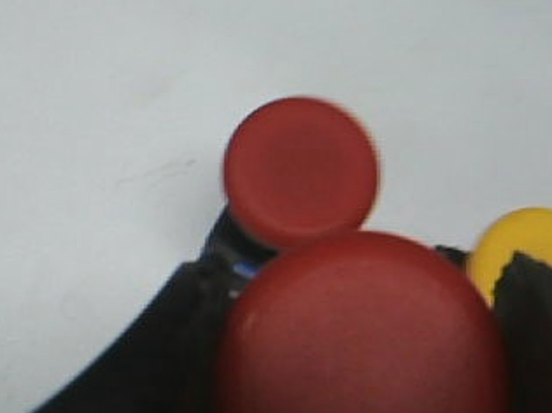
Query: In this image, which is closer: point (309, 385) or point (158, 91)?
Result: point (309, 385)
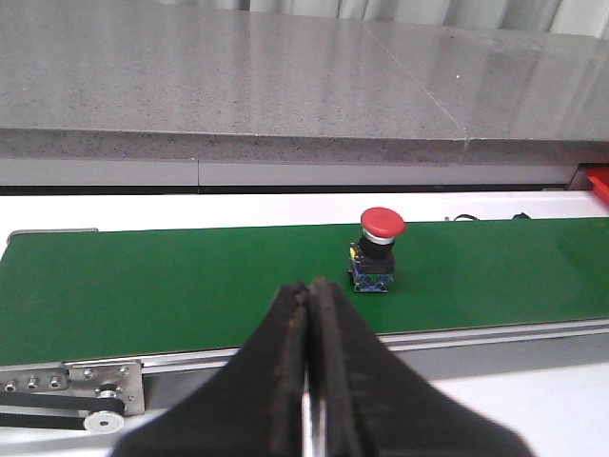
Query: In this image, which is closer: point (324, 236) or point (402, 108)?
Result: point (324, 236)
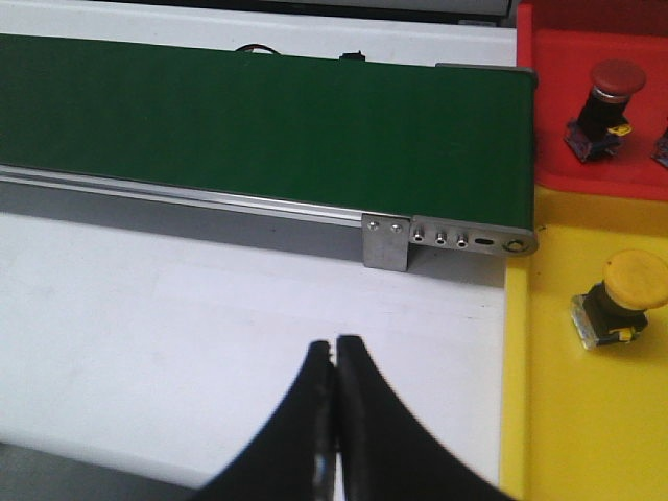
Query: In this image, which is closer: point (249, 284) or point (446, 214)?
Result: point (446, 214)
